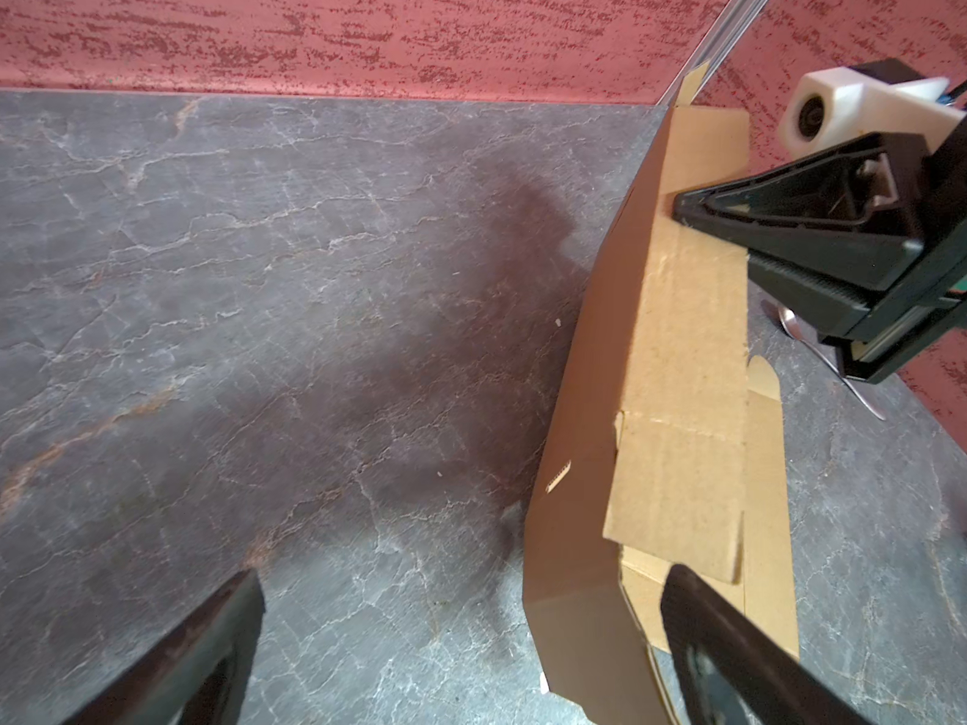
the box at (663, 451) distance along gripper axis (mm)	41
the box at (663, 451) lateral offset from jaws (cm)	right 6
